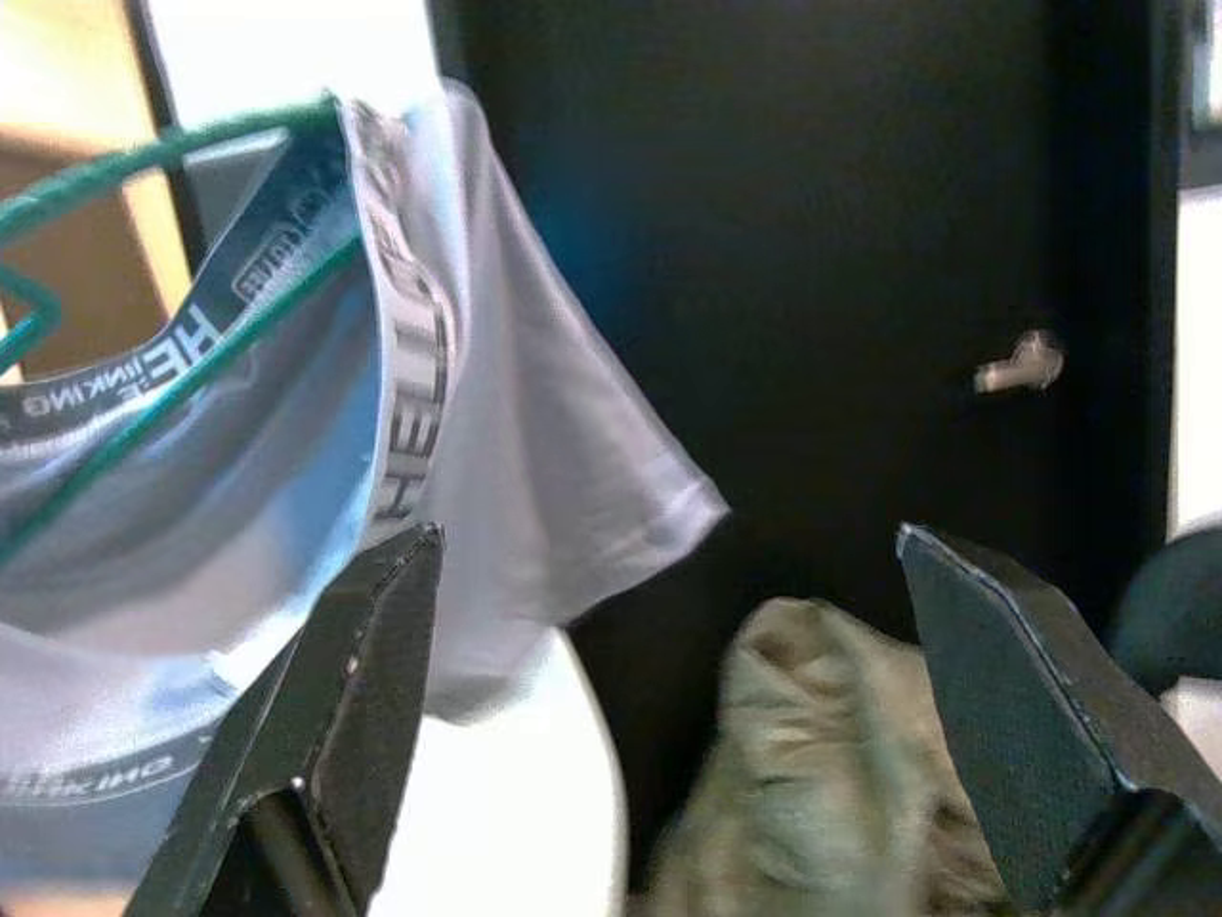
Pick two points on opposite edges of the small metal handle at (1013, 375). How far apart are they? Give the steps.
True size: about 11.6 cm
Edges: (987, 395), (1060, 342)
Size in pixels = sqrt((1060 - 987)^2 + (395 - 342)^2) = 90 px
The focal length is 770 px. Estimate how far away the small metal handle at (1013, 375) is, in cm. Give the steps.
Depth = focal length * true size / size in pixels = 770 * 11.6 / 90 = 99.2 cm
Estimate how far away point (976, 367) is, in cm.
100.9
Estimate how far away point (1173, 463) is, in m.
0.916
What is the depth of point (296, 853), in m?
0.066
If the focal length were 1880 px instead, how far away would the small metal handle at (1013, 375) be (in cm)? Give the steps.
Depth = focal length * true size / size in pixels = 1880 * 11.6 / 90 = 242.3 cm
